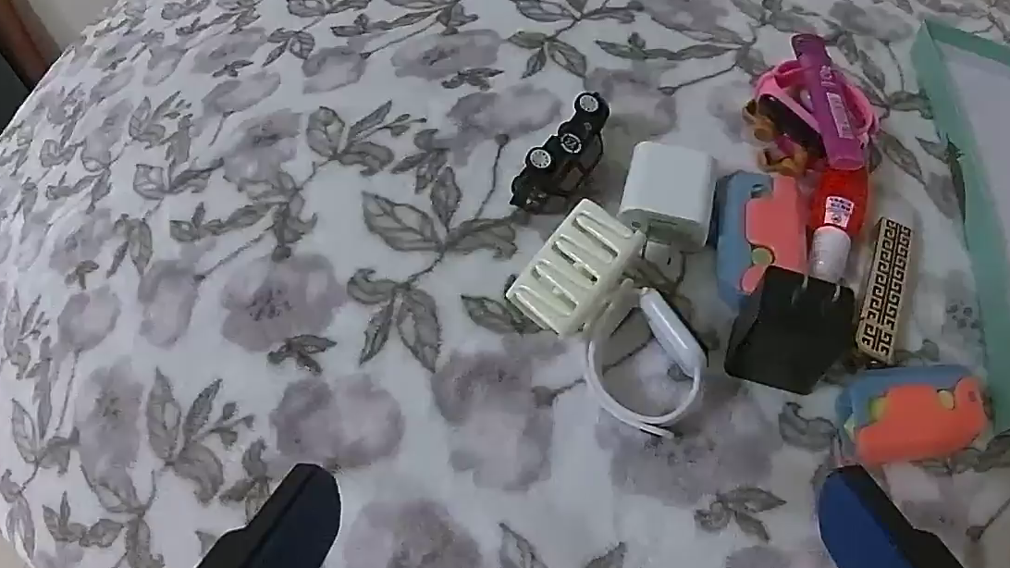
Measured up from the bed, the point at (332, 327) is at 0cm.
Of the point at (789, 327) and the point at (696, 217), the point at (789, 327) is higher.
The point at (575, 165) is 2cm above the bed.
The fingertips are 10cm off the bed.
